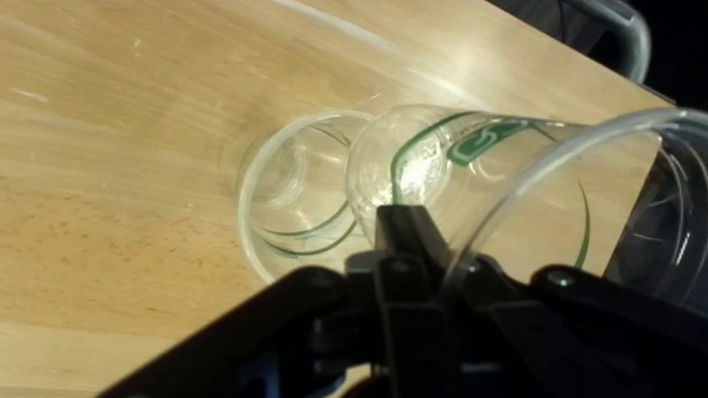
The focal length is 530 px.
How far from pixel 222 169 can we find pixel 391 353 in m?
0.299

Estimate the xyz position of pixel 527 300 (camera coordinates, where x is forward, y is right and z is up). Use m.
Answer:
(0.112, 0.036, -0.021)

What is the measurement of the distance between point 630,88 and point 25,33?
1.655 ft

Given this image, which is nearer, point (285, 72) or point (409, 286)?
point (409, 286)

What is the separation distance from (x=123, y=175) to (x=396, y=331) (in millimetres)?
294

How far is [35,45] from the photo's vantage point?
301 millimetres

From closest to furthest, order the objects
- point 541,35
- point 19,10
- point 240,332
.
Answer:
point 240,332, point 19,10, point 541,35

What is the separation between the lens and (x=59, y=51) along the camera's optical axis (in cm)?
30.8

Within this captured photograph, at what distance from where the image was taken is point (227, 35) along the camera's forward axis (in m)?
0.350

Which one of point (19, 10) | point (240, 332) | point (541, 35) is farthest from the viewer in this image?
point (541, 35)

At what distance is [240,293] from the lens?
395 mm

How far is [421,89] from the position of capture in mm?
427

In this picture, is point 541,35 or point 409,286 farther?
point 541,35

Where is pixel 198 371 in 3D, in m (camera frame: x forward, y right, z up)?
(0.088, -0.027, -0.030)

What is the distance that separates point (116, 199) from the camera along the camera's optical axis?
34.1 cm

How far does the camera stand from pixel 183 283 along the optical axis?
0.373 meters

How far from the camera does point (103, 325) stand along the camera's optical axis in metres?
0.354

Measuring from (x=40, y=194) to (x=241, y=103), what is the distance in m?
0.141

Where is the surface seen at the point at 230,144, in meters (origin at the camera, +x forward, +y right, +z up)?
(0.367, -0.086, 0.038)

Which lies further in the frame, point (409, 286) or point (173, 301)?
point (173, 301)

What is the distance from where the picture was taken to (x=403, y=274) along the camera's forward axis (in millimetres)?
124

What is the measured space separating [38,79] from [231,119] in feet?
0.388

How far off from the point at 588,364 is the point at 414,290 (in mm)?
38
